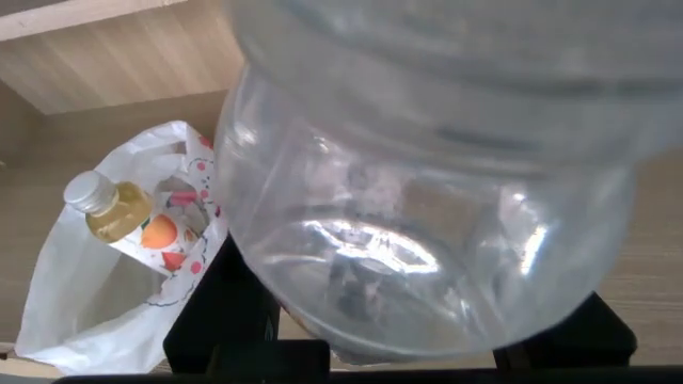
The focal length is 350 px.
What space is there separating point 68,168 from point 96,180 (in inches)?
18.24

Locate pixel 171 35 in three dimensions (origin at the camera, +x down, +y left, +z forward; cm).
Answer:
(-26.8, 29.4, 60.1)

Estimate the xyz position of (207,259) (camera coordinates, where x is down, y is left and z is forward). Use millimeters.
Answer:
(85, 154, 402)

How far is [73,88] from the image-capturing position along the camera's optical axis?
73.6 centimetres

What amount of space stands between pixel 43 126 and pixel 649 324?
1.099 m

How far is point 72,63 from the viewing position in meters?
0.681

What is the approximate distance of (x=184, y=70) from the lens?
25.98 inches

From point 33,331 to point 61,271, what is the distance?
73mm

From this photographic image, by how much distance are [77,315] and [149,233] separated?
172 mm

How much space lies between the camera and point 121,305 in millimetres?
440

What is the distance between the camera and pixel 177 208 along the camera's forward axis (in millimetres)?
521

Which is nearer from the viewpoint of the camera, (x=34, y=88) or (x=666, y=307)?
(x=666, y=307)

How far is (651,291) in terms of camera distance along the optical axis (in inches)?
12.39

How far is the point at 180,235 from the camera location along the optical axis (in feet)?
1.348

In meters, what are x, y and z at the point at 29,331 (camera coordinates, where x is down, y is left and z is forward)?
(0.163, 0.348, 0.381)

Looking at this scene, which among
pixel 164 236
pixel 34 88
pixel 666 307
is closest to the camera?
pixel 666 307

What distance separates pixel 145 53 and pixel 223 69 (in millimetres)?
147

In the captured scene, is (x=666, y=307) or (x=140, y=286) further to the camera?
(x=140, y=286)

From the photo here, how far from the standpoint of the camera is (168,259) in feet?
1.338

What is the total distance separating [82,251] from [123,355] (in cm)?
18.0

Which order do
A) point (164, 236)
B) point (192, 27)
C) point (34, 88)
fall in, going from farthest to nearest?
point (34, 88) > point (192, 27) > point (164, 236)

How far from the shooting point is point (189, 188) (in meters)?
0.535
